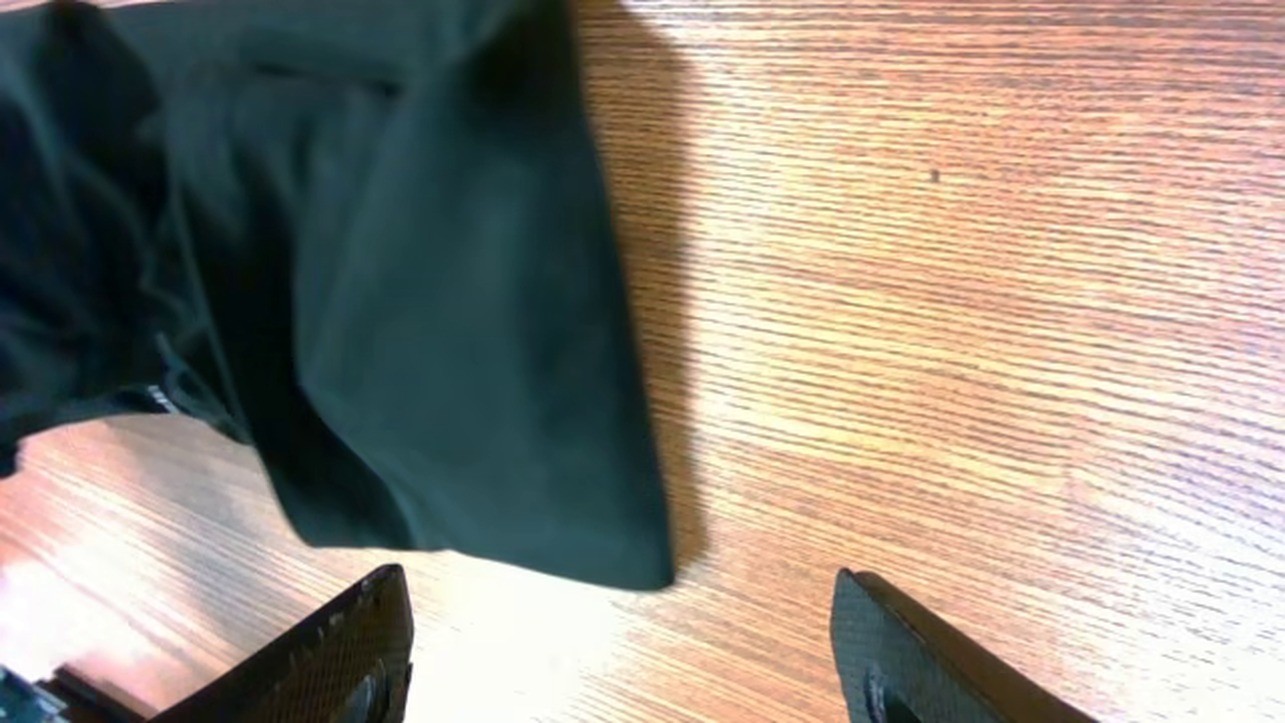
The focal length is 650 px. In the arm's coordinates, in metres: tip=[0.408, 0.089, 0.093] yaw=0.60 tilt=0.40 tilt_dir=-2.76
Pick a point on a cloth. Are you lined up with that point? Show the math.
Cloth: pixel (310, 260)
Going straight down, the gripper lands at: (777, 370)
Gap right in the picture ≈ -0.170 m
Gap up in the picture ≈ 0.019 m
Picture right, in the arm's axes = (cos(yaw), sin(yaw)) = (cos(0.60), sin(0.60)) = (0.825, 0.565)
Picture up, in the arm's axes = (-sin(yaw), cos(yaw)) = (-0.565, 0.825)
Move = gap right × picture right + gap up × picture up = -0.170 × (0.825, 0.565) + 0.019 × (-0.565, 0.825) = (-0.151, -0.080) m
Goal = tip + move = (0.408, 0.089) + (-0.151, -0.080) = (0.257, 0.009) m
Length of the move = √((-0.151)² + (-0.080)²) = 0.171 m
Lined up (within 0.02 m)? 0.171 ≥ 0.02, so no
